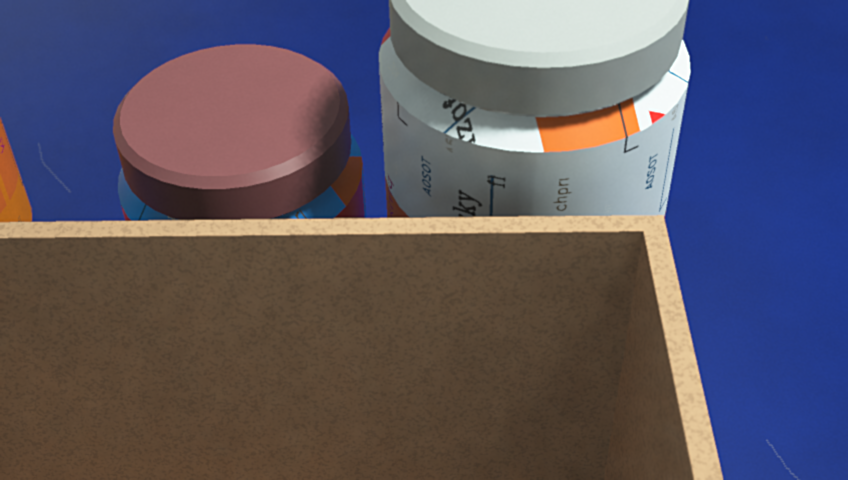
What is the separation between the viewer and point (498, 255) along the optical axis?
21.8 centimetres

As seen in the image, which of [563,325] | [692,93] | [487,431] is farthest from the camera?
[692,93]

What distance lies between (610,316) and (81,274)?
10.6cm

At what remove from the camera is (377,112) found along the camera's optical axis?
1.444 feet

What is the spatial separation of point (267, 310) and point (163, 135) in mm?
59

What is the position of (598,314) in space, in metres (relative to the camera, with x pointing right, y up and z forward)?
(0.035, -0.015, 0.230)

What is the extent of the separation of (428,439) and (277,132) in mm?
79

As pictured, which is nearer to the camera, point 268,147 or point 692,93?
point 268,147

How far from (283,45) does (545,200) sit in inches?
10.62

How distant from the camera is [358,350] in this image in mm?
237

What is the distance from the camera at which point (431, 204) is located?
0.24 metres

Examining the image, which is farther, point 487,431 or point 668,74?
point 487,431

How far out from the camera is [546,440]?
0.26 metres

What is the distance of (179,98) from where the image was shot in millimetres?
273

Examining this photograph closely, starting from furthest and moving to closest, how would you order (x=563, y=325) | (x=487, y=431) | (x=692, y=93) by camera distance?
(x=692, y=93), (x=487, y=431), (x=563, y=325)

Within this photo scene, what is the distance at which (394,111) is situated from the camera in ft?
0.78

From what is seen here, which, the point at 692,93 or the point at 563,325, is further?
the point at 692,93

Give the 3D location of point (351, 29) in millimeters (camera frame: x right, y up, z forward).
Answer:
(-31, 90, 483)

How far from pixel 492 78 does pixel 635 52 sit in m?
0.03

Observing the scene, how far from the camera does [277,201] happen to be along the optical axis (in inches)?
10.18

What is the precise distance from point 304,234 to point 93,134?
24.5cm

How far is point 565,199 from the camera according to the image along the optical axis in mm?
230

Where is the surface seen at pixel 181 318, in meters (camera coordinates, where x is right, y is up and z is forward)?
(-0.049, -0.016, 0.231)
